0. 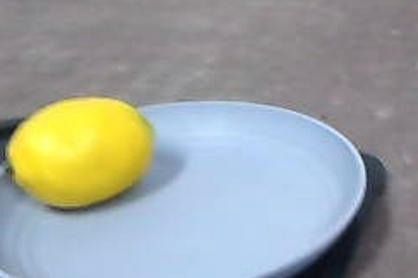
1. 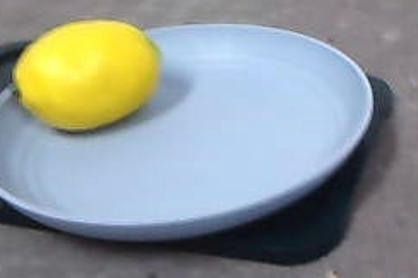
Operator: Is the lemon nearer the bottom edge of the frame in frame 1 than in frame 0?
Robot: no
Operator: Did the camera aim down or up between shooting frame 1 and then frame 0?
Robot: up
